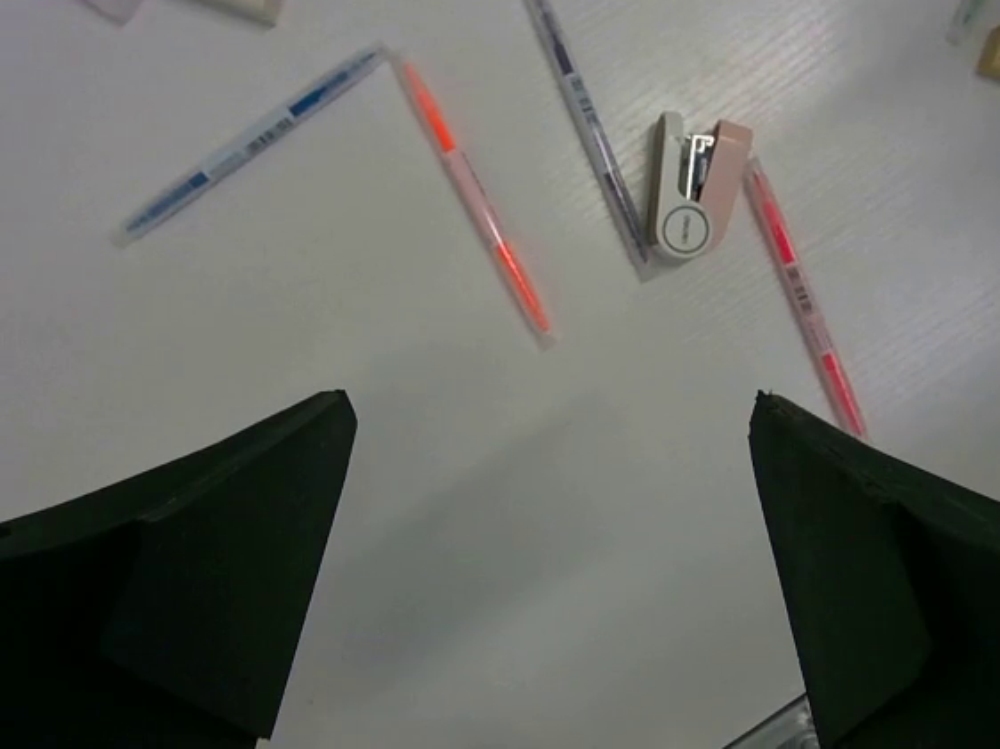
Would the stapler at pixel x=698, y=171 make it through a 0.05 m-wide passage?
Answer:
Yep
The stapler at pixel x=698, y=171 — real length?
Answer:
0.058 m
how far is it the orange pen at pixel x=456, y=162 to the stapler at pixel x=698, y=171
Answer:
0.111 m
